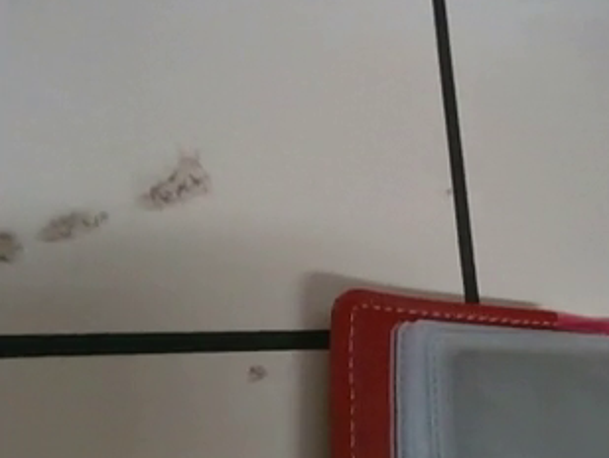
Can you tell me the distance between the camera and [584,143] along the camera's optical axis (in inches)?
7.77

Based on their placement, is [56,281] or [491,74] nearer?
[56,281]

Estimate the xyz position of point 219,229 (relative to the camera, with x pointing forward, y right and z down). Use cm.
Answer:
(15.2, -1.6, 0.0)

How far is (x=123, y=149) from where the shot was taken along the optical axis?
5.88 inches

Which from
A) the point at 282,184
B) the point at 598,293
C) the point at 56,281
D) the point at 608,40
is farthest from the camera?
the point at 608,40

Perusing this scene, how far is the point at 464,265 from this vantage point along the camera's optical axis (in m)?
0.172

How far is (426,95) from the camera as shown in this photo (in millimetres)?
181

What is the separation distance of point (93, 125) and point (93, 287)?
1.18 inches

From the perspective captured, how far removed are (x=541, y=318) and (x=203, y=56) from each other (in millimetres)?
91

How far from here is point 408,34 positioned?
0.183m

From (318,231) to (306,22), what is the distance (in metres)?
0.047

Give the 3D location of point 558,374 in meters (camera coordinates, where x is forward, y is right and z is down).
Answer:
(0.162, 0.055, 0.031)

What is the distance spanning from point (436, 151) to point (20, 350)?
0.097m

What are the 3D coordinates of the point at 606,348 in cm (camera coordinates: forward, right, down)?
(16.9, 6.8, 2.7)

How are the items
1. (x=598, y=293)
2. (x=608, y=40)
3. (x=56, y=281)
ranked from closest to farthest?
1. (x=56, y=281)
2. (x=598, y=293)
3. (x=608, y=40)

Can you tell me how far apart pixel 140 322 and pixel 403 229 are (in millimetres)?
59

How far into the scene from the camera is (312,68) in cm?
17.1

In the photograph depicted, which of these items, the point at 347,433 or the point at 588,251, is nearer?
the point at 347,433

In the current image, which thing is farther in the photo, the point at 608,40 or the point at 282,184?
the point at 608,40

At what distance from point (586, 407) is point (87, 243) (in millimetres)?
108

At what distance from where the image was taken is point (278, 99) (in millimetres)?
165

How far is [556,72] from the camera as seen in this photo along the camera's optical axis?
7.87 inches

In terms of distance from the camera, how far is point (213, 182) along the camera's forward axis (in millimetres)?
154
